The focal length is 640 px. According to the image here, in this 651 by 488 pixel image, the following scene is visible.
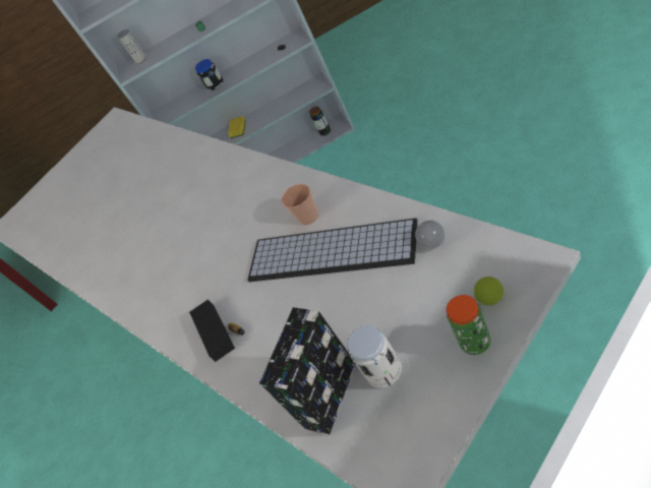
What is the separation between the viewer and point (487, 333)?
1260mm

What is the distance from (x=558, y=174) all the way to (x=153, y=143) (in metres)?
1.534

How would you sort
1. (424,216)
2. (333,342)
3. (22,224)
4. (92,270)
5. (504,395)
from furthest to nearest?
(22,224) → (504,395) → (92,270) → (424,216) → (333,342)

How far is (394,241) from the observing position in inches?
59.92

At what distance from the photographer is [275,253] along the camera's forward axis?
164.4cm

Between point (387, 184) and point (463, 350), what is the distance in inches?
63.36

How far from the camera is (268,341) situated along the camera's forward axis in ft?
4.930

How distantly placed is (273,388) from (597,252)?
4.957 feet

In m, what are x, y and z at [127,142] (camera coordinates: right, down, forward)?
(-0.700, -0.358, 2.278)

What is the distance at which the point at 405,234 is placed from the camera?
152.2cm

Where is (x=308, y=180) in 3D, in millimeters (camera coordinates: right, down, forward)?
(-47, -177, 1795)

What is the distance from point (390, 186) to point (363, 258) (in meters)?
1.329

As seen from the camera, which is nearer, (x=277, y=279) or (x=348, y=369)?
(x=348, y=369)

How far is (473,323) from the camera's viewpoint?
120.0cm

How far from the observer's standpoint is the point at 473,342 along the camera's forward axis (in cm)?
124.2

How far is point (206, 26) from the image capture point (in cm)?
263.0

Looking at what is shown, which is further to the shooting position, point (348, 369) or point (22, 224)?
point (22, 224)

